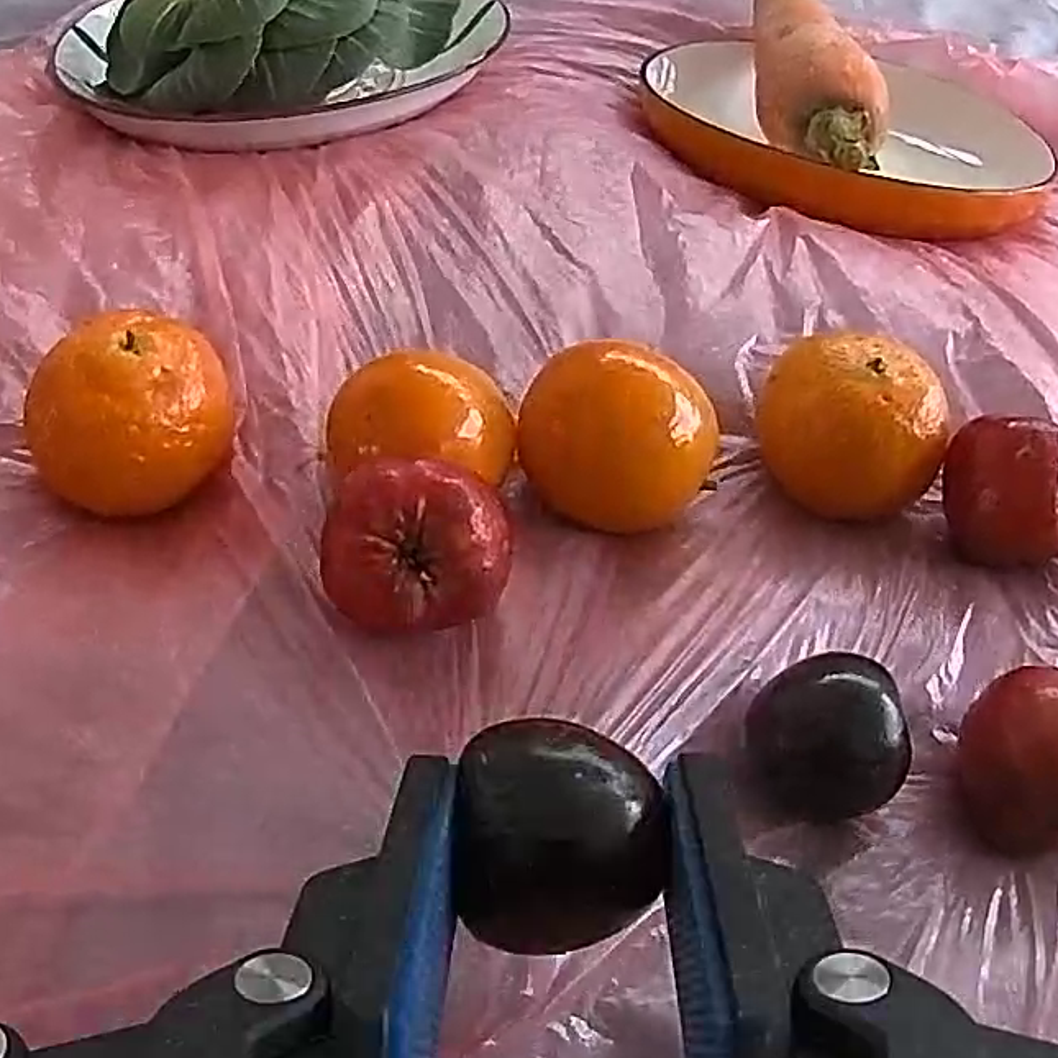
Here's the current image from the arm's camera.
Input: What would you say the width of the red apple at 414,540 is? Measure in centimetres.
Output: 3.3 cm
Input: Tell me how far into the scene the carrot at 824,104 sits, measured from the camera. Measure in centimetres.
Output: 31.9 cm
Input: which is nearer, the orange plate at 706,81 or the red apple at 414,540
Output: the red apple
